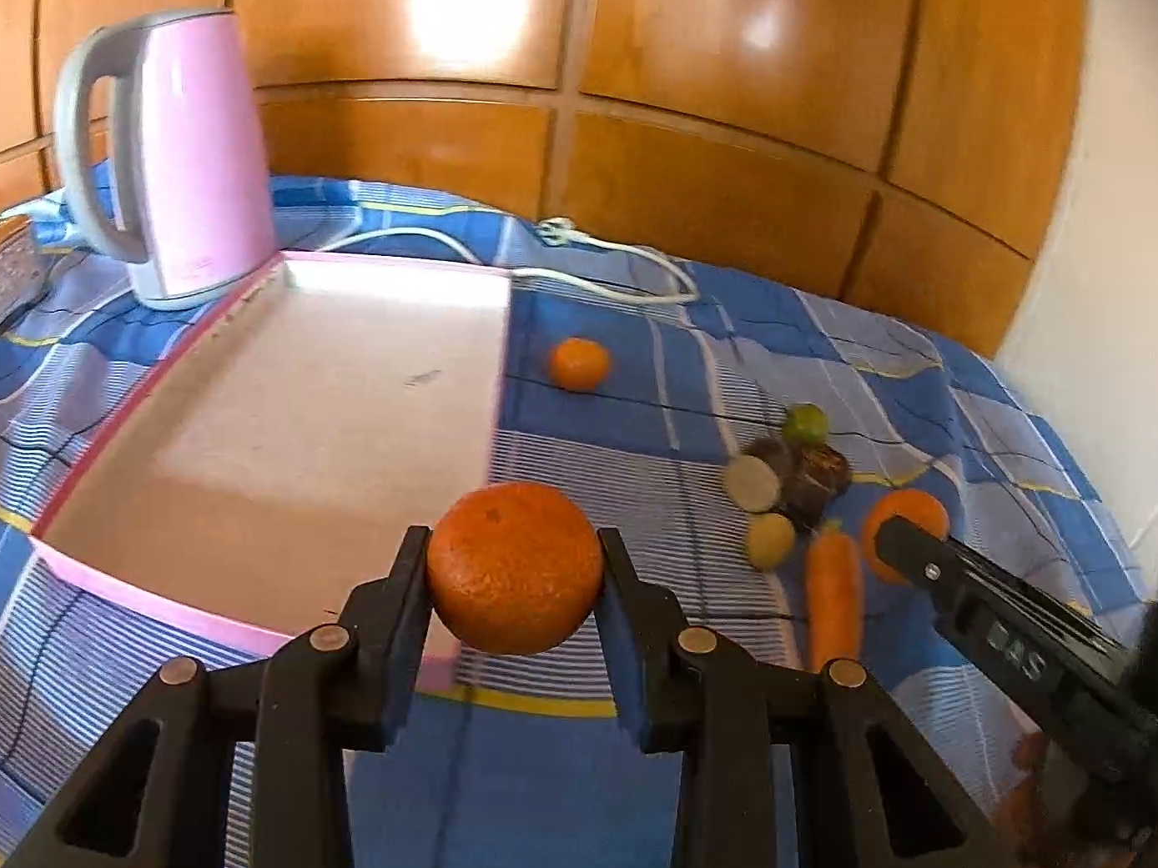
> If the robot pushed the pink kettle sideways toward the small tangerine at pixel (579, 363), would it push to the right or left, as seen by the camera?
right
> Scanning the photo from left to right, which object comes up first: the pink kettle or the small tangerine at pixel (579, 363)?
the pink kettle
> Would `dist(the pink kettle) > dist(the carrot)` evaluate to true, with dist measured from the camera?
yes
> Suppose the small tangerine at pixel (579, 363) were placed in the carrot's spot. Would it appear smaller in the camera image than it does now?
no
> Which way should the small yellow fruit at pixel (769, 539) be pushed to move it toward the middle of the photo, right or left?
left
